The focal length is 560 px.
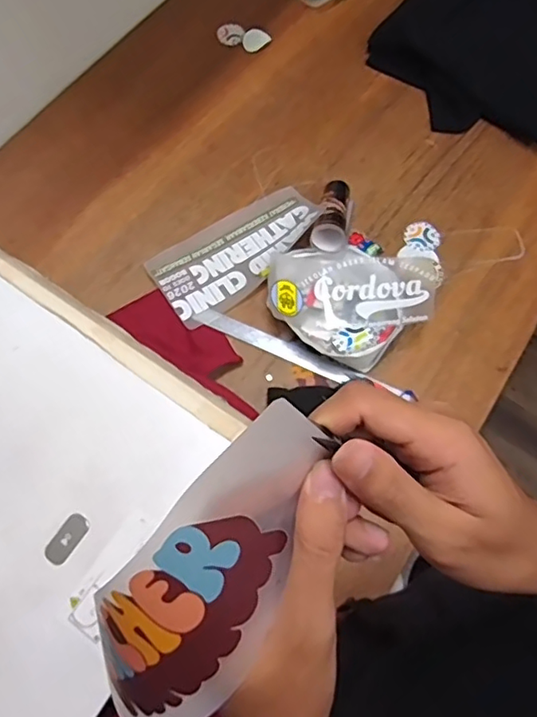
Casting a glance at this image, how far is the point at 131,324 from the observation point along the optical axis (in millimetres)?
834

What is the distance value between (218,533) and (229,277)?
0.681m

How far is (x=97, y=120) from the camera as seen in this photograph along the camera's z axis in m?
0.992

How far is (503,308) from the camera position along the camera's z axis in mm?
851

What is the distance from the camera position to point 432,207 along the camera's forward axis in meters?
0.925

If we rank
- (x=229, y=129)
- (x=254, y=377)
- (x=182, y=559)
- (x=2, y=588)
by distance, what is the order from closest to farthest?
(x=182, y=559)
(x=2, y=588)
(x=254, y=377)
(x=229, y=129)

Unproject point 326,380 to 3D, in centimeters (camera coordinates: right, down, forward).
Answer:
(8.2, 3.1, 81.1)

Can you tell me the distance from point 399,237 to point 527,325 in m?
0.232

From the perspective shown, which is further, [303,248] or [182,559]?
[303,248]

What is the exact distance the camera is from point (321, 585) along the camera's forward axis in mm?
221

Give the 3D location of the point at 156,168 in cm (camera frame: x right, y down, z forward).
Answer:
(-19.1, -32.4, 94.1)

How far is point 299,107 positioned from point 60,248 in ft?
1.571

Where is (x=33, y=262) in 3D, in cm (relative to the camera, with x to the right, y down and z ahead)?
(-37.4, -15.2, 88.0)

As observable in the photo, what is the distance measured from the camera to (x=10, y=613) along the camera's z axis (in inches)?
21.41

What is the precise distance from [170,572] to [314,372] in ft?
2.051

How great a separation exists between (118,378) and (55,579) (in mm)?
208

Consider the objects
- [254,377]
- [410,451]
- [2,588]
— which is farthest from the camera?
[254,377]

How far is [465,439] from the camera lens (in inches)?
9.34

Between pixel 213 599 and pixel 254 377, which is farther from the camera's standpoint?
pixel 254 377

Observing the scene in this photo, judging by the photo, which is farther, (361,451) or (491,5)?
(491,5)

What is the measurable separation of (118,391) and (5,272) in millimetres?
214

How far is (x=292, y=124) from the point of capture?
96.2 centimetres

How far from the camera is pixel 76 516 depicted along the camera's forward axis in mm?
572
